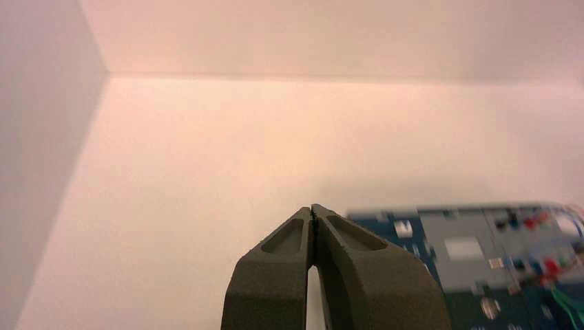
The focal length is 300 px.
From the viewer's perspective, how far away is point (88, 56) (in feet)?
1.719

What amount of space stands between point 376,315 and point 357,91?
629mm

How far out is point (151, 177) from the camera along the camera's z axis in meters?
0.495

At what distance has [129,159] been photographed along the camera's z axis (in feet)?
1.668

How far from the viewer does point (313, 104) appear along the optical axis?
24.38 inches

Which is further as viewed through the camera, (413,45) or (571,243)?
(413,45)

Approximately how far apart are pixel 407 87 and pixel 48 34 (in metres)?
0.662

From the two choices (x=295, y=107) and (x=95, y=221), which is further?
(x=295, y=107)

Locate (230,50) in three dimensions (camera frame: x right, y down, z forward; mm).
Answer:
(-119, -229, 586)

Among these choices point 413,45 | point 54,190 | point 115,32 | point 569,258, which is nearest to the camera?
point 569,258

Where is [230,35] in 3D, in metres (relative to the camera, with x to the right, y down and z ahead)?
(-0.114, -0.247, 0.559)

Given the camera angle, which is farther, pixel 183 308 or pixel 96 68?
pixel 96 68

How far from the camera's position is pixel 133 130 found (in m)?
0.540

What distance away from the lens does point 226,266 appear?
0.432 meters

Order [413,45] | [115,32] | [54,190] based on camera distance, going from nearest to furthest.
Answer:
[54,190], [115,32], [413,45]

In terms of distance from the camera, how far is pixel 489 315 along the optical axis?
1.142ft

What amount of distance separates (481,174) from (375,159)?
20.8 cm

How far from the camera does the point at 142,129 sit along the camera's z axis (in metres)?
0.544

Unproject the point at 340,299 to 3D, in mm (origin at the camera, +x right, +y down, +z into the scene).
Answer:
(17, 47, 105)

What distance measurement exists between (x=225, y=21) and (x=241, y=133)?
0.666ft

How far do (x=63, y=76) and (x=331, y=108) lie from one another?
1.525ft

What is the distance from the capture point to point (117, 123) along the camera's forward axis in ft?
1.791

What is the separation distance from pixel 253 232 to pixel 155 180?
0.610 feet
